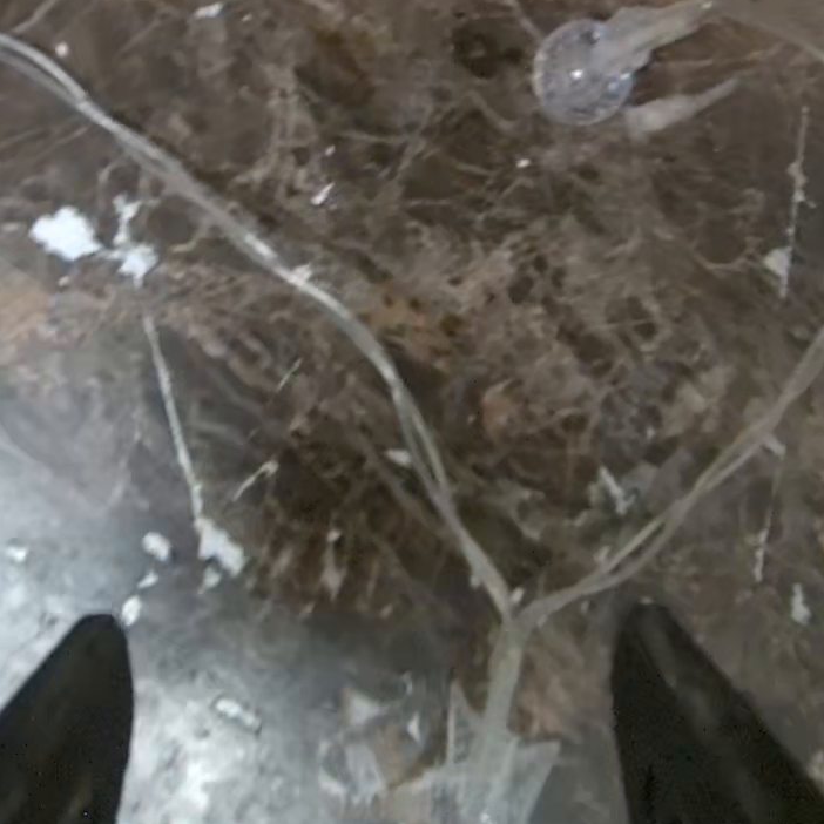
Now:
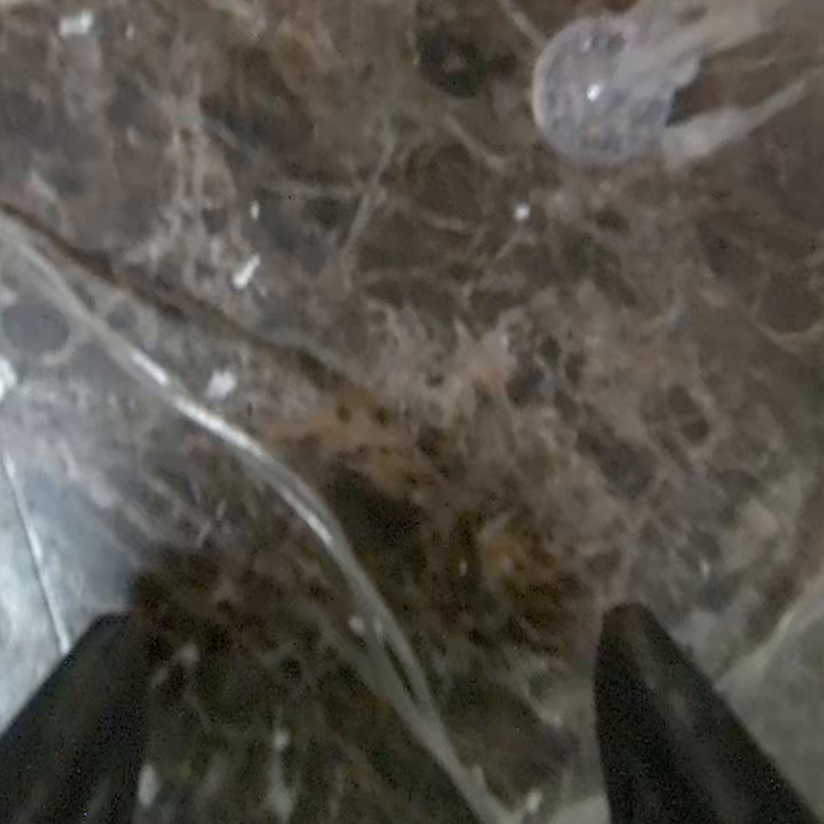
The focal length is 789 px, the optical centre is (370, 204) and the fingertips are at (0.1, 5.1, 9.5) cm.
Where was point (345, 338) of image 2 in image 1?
[391, 246]
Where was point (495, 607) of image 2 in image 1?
[493, 449]
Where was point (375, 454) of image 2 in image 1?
[409, 331]
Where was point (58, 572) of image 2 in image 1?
[179, 401]
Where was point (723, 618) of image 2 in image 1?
[662, 470]
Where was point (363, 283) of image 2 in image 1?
[405, 207]
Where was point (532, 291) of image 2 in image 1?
[528, 221]
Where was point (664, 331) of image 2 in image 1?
[625, 256]
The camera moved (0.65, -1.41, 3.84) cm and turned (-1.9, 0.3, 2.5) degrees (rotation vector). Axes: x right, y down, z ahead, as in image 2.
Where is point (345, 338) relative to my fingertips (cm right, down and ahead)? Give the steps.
In image 1: (391, 246)
Lens distortion: small
Without the rotation = (391, 246) rotated by (1.9, -0.3, -2.5) degrees = (388, 219)
Shift in y = 219 − 338 = -119 px
Pixels from centre = 219 − 204 = 15 px
Depth = (focal length × move down − pixels from centre × move ahead) ÷ shift = (789 × (-1.41) − 15 × 3.84) ÷ (-119) = (-1112.49 − 57.6) ÷ (-119) = -1170.09 ÷ (-119) = 9.8 cm
Right of the camera = (x − centre x) × depth ÷ focal length = (345 − 370) × 9.8 ÷ 789 = -0.3 cm
Down from the camera = (y − centre y) × depth ÷ focal length = (338 − 204) × 9.8 ÷ 789 = 1.7 cm
From the fingertips = (right, down, depth) − fingertips = (-0.3, 1.7, 9.8) − (0.1, 5.1, 9.5) = (-0.4, -3.4, 0.3) cm
Is that point where the fingertips would close? no
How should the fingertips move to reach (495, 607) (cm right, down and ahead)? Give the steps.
In image 1: (493, 449)
Lens distortion: small
Without the rotation = (493, 449) rotated by (1.9, -0.3, -2.5) degrees = (498, 415)
Shift in y = 415 − 607 = -192 px
Pixels from centre = 415 − 204 = 211 px
Depth = (focal length × move down − pixels from centre × move ahead) ÷ shift = (789 × (-1.41) − 211 × 3.84) ÷ (-192) = (-1112.49 − 810.24) ÷ (-192) = -1922.73 ÷ (-192) = 10.0 cm
Right of the camera ≈ 1.6 cm
Down from the camera ≈ 4.8 cm
From the fingertips = (right, down, depth) − fingertips = (1.6, 4.8, 10.0) − (0.1, 5.1, 9.5) = (1.5, -0.3, 0.5) cm
Is that point where the fingertips would close? maybe
